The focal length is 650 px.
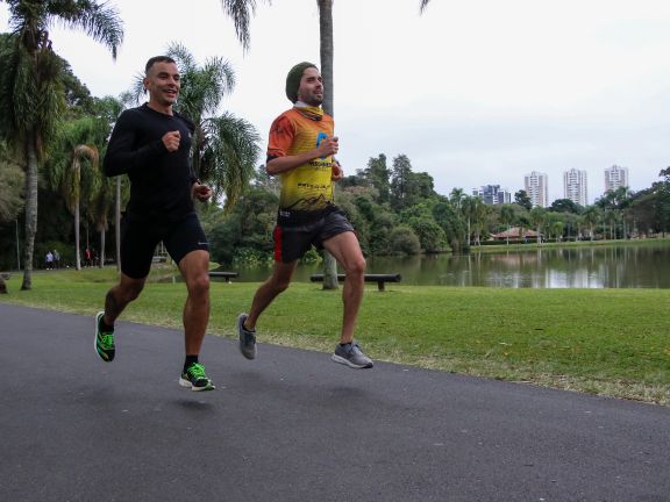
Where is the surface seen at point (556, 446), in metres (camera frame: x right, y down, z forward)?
(1.01, 0.89, 2.98)

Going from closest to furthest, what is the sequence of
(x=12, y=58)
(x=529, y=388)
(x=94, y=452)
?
(x=94, y=452)
(x=529, y=388)
(x=12, y=58)

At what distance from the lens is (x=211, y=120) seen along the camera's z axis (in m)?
23.4

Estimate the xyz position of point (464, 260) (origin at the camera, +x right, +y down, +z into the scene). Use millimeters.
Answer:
(12092, 922, 60994)

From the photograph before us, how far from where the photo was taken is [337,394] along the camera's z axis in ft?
13.3

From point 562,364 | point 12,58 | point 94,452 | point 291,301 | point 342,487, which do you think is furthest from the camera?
point 12,58

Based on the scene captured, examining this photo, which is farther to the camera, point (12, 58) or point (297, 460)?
point (12, 58)

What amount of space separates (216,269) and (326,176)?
165 feet

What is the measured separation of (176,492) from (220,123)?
21.8 m

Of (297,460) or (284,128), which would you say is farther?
(284,128)

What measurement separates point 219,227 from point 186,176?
6149cm

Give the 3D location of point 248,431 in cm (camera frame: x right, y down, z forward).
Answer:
(-44, 91, 326)

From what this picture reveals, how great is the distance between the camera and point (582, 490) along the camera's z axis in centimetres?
245

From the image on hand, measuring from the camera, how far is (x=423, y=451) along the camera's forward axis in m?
2.93

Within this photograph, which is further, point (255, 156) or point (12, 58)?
point (255, 156)

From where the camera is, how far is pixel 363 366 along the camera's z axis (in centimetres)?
449

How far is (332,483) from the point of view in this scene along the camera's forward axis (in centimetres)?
255

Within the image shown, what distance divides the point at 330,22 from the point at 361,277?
448 inches

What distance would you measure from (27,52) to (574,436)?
64.7 feet

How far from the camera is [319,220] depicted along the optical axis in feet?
15.5

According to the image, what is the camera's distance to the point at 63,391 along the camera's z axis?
422cm

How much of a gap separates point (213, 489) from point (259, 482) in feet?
0.61

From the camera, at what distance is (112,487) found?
2540 mm
